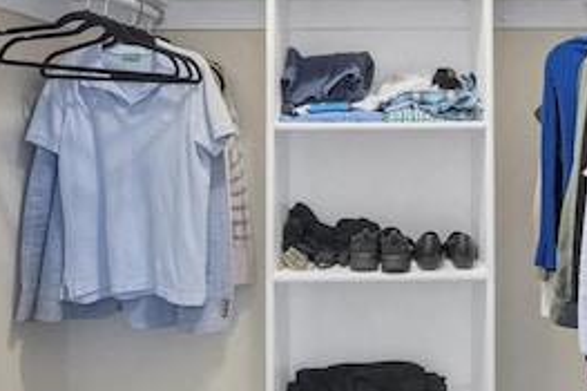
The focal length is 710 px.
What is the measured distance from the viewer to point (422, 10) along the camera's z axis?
211 cm

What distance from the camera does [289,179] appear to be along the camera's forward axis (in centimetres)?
220

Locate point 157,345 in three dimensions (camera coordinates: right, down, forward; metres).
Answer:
(-0.41, 0.46, 2.36)

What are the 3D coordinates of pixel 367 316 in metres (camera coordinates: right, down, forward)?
(0.24, 0.37, 2.25)

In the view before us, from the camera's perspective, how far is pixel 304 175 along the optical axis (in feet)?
7.27

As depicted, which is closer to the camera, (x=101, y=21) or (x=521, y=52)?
(x=101, y=21)

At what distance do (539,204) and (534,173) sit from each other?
47cm

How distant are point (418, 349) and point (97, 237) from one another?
101 centimetres

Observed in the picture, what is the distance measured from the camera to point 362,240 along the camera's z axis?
1961 millimetres

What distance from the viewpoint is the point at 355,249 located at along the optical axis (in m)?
1.96

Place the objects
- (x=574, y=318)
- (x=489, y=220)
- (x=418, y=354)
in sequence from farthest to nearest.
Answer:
(x=418, y=354)
(x=489, y=220)
(x=574, y=318)

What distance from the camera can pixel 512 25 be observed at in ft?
6.95

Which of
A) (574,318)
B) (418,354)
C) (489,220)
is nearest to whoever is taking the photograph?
(574,318)

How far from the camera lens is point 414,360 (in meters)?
2.24

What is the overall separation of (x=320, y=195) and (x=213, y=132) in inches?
16.8

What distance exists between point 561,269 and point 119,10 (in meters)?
1.42

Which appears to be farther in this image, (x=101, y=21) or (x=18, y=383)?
(x=18, y=383)

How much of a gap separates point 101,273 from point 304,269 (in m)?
0.54

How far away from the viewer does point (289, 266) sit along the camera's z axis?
2.00 metres

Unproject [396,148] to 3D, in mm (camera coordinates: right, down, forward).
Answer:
(325, -148, 2171)

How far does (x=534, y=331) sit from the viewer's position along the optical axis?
7.27ft

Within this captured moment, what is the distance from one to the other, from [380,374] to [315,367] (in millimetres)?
225
